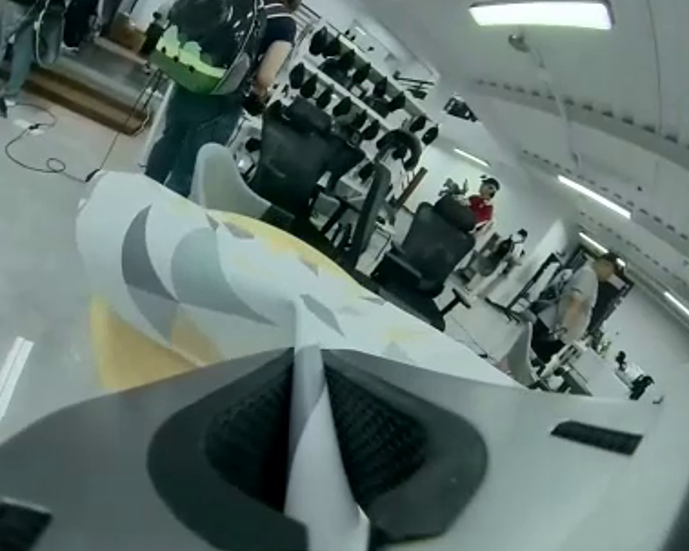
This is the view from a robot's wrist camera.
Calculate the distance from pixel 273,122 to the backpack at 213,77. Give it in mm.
744
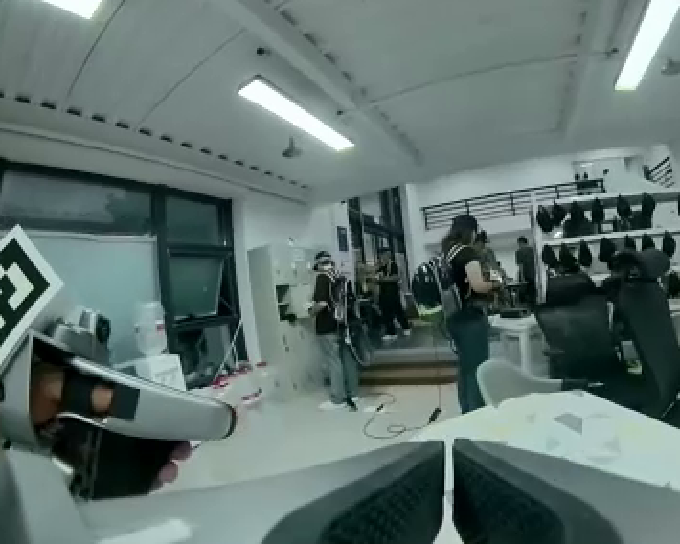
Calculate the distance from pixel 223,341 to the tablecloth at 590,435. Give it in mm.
4185
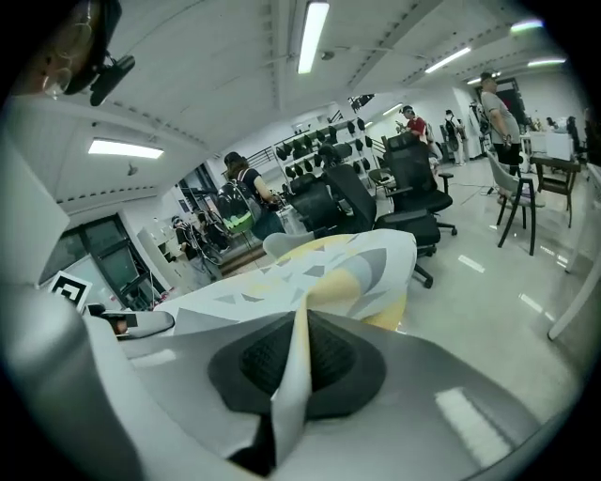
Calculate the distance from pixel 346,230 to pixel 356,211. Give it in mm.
466
